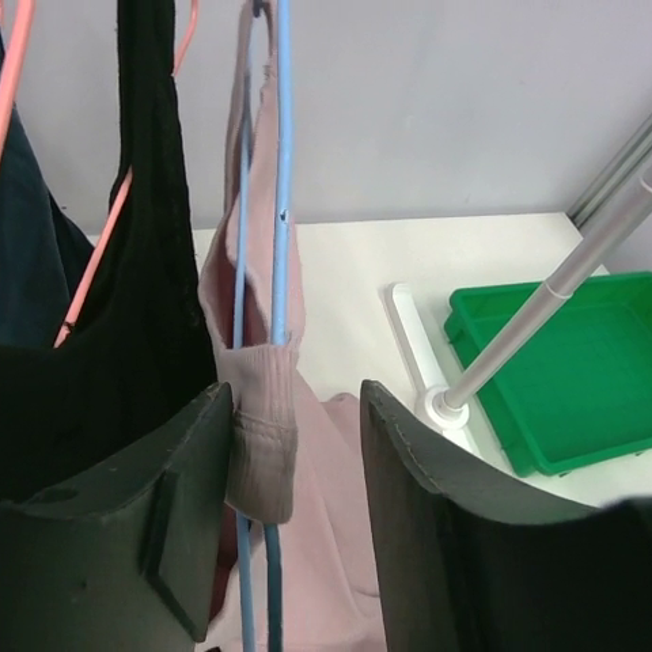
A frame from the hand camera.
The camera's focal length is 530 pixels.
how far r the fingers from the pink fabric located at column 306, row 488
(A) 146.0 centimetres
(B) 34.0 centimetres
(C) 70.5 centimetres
B
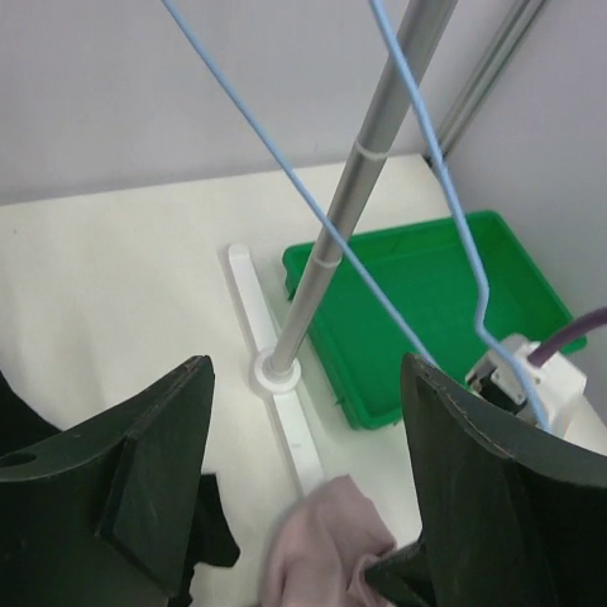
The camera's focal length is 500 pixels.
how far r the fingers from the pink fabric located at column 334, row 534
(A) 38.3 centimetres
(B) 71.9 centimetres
A
